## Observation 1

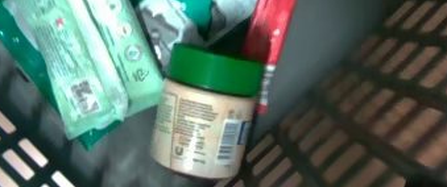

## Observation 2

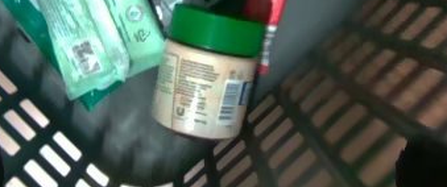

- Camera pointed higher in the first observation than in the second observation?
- Yes
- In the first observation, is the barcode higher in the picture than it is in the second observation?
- No
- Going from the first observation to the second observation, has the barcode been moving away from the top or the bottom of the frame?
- The bottom
